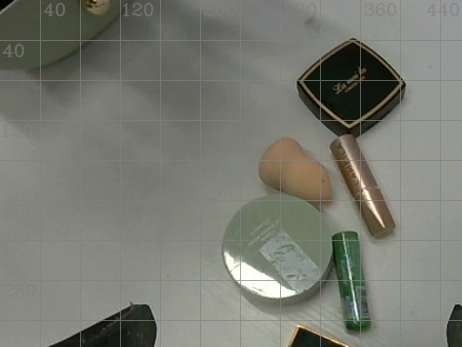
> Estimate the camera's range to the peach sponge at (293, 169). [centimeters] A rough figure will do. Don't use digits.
Thirty-five centimetres.
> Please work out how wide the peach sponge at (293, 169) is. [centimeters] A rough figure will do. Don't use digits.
Three centimetres.
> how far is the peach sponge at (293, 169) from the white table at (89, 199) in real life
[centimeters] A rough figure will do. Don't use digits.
Seventeen centimetres.
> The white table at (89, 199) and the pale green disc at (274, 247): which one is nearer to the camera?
The pale green disc.
